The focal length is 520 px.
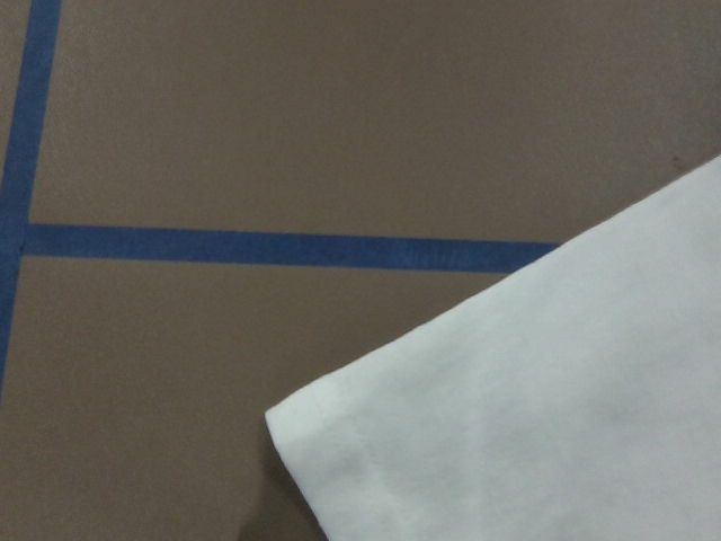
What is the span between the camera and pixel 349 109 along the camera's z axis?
0.543 feet

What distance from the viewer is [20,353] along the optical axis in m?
0.151

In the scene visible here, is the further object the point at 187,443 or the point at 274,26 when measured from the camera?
the point at 274,26

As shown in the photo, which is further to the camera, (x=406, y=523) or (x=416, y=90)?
(x=416, y=90)

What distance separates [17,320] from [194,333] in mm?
52

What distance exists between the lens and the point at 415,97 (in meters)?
0.166

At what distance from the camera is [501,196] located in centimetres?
16.1

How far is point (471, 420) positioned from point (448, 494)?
0.068 ft

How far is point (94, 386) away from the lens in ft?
0.490

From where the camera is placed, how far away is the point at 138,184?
0.160 m

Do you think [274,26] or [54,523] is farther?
[274,26]

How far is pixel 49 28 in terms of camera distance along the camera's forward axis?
0.554 feet

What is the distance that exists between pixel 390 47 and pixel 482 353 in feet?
0.331

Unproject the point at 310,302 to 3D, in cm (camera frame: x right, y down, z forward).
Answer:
(-1.5, 0.9, 15.4)

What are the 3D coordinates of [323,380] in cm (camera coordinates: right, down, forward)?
(-1.1, 3.0, 14.9)

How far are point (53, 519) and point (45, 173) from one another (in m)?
0.100

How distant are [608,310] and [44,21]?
0.655 feet

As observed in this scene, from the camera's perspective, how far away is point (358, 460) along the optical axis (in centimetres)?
14.6

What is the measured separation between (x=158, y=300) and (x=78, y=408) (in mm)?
37

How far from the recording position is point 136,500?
144 mm

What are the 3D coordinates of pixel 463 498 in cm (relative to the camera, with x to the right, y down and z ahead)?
(2.8, 6.2, 14.5)
